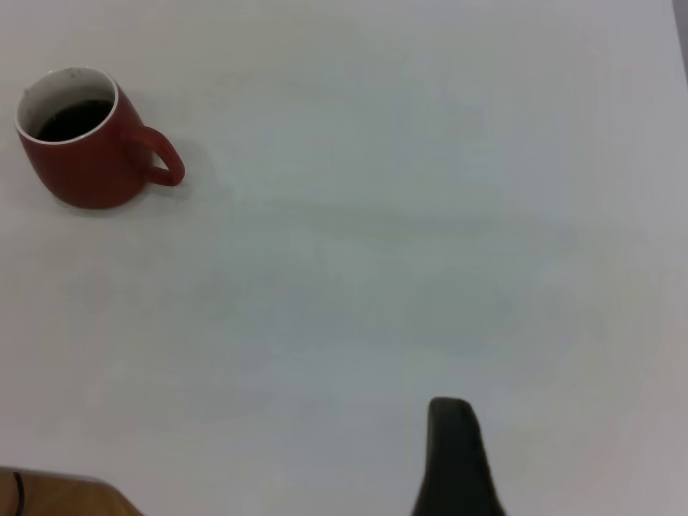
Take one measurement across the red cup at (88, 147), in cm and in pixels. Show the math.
True size ≈ 10.0 cm
Opposite edges: (46, 185), (133, 108)
Size in the image = sqrt((133 - 46)^2 + (185 - 108)^2) = 116 px
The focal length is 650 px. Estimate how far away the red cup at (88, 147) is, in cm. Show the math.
Depth = focal length * true size / size in the image = 650 * 10.0 / 116 = 56.0 cm
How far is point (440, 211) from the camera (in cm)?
57.0
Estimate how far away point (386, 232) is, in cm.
55.9
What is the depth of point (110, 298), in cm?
52.6
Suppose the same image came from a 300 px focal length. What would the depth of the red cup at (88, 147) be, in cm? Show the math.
Depth = focal length * true size / size in the image = 300 * 10.0 / 116 = 25.9 cm
